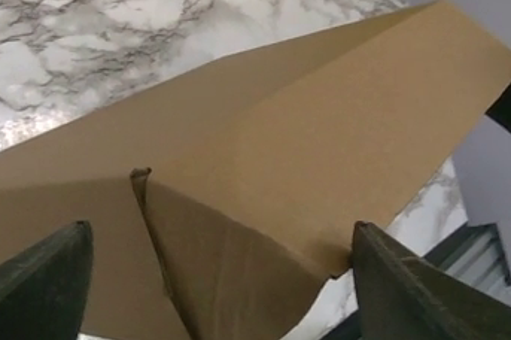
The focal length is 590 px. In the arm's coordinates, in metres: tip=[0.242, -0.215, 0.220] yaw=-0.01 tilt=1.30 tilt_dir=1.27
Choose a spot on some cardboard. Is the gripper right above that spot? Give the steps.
Cardboard: at (221, 184)
Going straight down, the gripper lands at: (163, 245)
Gap right in the image ≈ 0.008 m
Gap up in the image ≈ 0.017 m
Image right, in the arm's axes = (cos(yaw), sin(yaw)) = (cos(-0.01), sin(-0.01)) = (1.000, -0.010)
Image up, in the arm's axes = (-sin(yaw), cos(yaw)) = (0.010, 1.000)
Move = gap right × image right + gap up × image up = 0.008 × (1.000, -0.010) + 0.017 × (0.010, 1.000) = (0.008, 0.017) m
Goal = tip + move = (0.242, -0.215) + (0.008, 0.017) = (0.250, -0.198) m
Length of the move = √(0.008² + 0.017²) = 0.019 m
Lined up (within 0.02 m)? 0.019 < 0.02, so yes
